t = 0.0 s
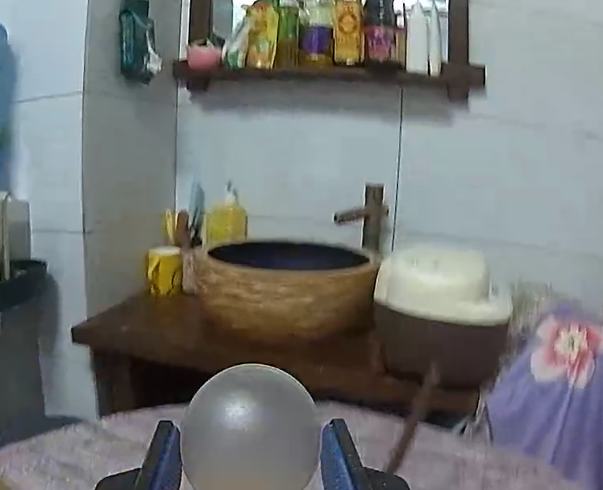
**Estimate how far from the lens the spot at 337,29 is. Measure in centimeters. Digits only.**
109.0

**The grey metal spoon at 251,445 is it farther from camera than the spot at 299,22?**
no

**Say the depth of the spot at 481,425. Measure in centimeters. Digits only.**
73.8

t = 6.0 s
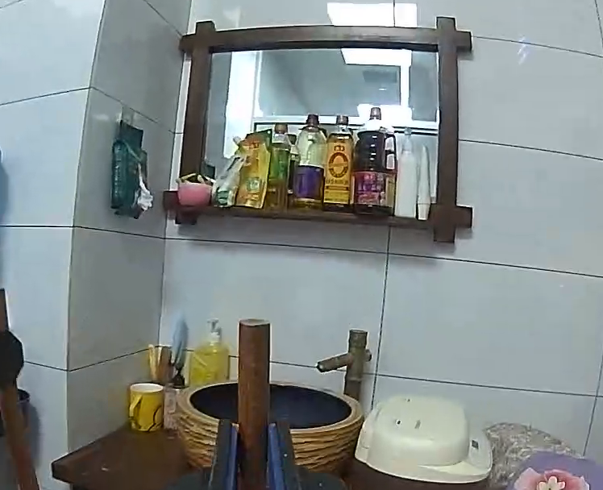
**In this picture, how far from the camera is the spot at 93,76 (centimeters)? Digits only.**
95.7

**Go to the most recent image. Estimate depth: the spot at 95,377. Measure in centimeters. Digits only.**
101.6

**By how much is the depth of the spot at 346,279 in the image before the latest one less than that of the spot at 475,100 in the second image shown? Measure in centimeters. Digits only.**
30.8

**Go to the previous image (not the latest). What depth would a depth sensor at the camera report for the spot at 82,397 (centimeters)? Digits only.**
103.6

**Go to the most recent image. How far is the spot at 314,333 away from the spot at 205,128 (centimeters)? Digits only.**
61.9

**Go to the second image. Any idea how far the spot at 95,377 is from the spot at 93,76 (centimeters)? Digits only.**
66.8

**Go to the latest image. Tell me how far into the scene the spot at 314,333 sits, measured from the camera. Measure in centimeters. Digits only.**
122.8

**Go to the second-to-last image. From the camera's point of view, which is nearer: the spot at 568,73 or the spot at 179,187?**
spot at 568,73

